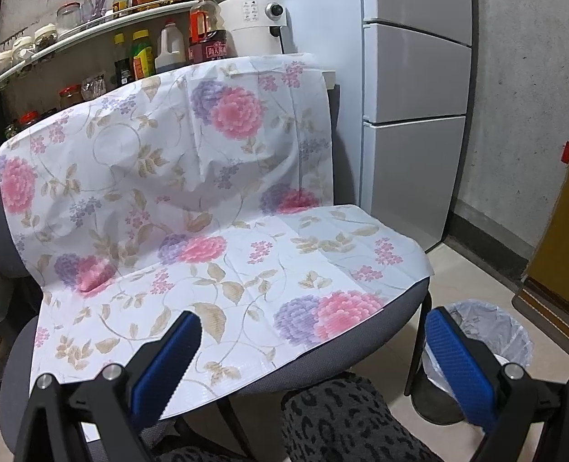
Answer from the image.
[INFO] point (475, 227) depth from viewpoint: 101.5 cm
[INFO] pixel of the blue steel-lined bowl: not in this picture
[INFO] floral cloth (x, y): (169, 185)
